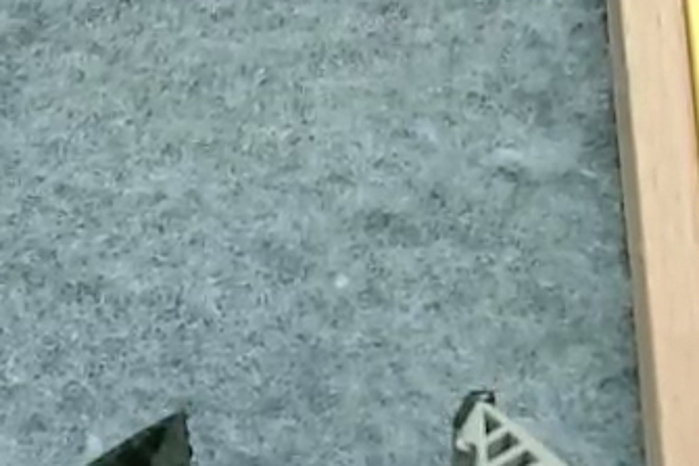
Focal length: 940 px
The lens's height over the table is 17 cm.
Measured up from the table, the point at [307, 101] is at 0 cm.
